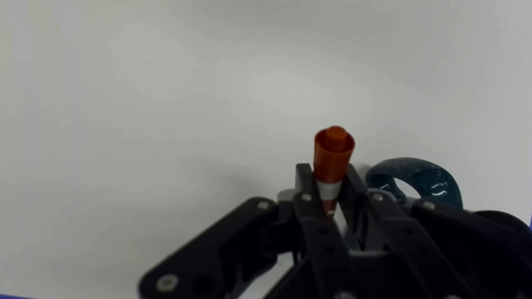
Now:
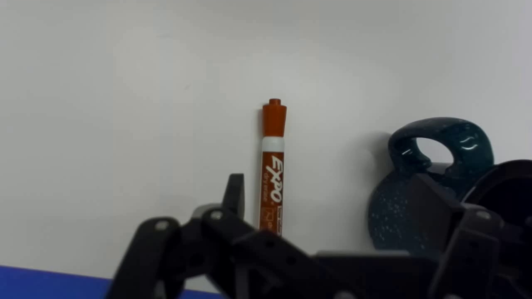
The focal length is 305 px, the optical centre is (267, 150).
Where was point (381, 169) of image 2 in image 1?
hidden
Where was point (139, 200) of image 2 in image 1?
[115, 225]
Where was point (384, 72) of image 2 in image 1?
[366, 105]
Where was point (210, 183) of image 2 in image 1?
[186, 210]
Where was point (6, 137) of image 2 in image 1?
out of view
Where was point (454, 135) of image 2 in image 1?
[424, 180]
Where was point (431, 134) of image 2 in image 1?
[403, 177]
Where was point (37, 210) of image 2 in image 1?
[11, 232]
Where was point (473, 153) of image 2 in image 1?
[441, 198]
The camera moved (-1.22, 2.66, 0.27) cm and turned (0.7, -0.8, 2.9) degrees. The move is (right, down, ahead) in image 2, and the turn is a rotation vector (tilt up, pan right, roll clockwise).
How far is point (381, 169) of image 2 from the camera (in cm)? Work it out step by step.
Same point in image 1: hidden, so can't triangulate
Depth ≈ 26.1 cm
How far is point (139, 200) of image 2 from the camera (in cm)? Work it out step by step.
Same point in image 1: (115, 225)
Lens distortion: small
Corrected for the turn = (115, 225) rotated by (-0.7, 0.8, -2.9) degrees = (124, 236)
Shift in y = 236 - 200 = 36 px
Pixels from centre = 236 - 150 = 86 px
Depth = (focal length * move down - pixels from centre * move ahead) / shift = (305 * 2.66 - 86 * 0.27) / 36 = (811.3 - 23.22) / 36 = 788.08 / 36 = 21.9 cm
